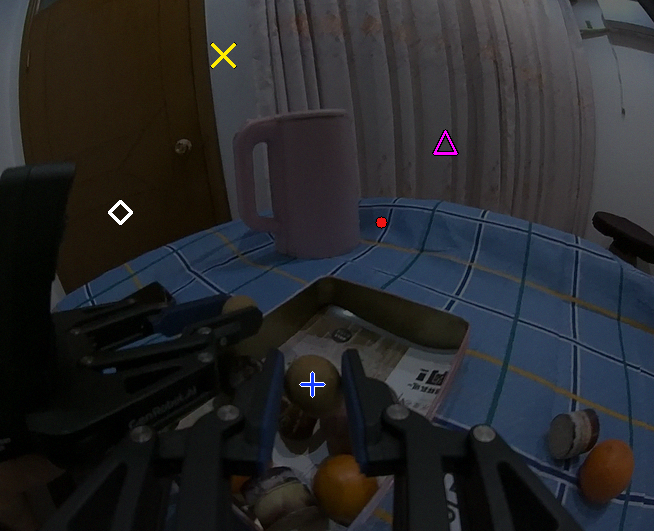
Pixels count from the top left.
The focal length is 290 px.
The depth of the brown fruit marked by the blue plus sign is 111 mm.
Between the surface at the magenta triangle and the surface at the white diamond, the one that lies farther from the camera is the surface at the magenta triangle.
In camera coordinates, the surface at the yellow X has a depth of 787 mm.
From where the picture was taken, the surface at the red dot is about 481 mm away.
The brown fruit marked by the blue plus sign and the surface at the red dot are 402 mm apart.
